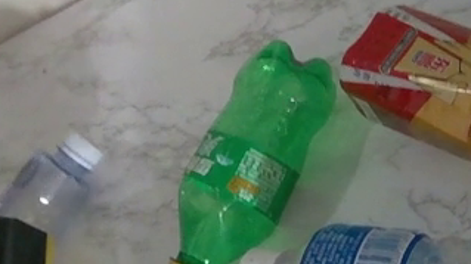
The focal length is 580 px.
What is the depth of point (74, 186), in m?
0.456
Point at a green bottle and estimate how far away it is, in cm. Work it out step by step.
Location: (244, 170)
Endpoints: (195, 154), (286, 199)
Size in pixels = sqrt((286 - 195)**2 + (199 - 154)**2) = 102 px
Physical size ~ 5.7 cm
Distance = focal length * physical size / size in pixels = 580 * 5.7 / 102 = 32.4 cm
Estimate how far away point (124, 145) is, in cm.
47.8
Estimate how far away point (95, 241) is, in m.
0.437
